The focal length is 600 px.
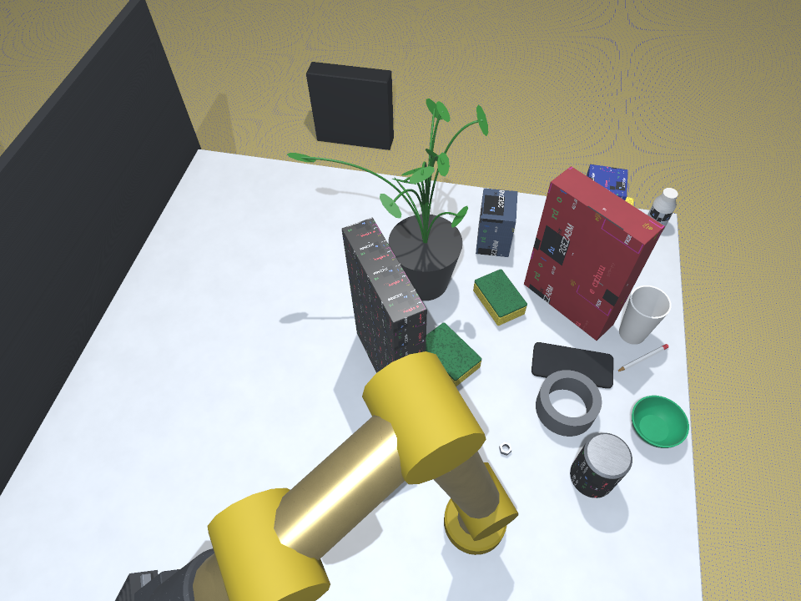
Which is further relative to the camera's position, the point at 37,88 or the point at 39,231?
the point at 37,88

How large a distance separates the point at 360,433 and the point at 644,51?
123.74 inches

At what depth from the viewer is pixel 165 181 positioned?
4.525 ft

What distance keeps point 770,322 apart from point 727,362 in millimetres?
253

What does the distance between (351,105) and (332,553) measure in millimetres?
1952

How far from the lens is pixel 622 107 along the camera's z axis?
279.3 cm

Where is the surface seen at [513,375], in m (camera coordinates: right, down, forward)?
(0.214, 0.141, 1.138)

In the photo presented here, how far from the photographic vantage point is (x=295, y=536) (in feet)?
1.54

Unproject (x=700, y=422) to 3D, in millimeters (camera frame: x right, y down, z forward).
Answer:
(957, 390, 1923)

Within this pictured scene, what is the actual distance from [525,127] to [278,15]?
1543 millimetres

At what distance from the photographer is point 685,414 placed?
1.05m

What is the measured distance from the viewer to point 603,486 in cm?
95.0

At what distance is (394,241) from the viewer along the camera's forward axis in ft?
3.80

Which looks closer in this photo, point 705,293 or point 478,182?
point 705,293

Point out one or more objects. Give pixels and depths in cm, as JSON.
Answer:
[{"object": "bottle", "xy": [663, 206], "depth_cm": 127.2}]

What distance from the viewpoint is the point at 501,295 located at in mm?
1197

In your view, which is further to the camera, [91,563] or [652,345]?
[652,345]

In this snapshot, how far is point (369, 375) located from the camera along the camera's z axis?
1.14m
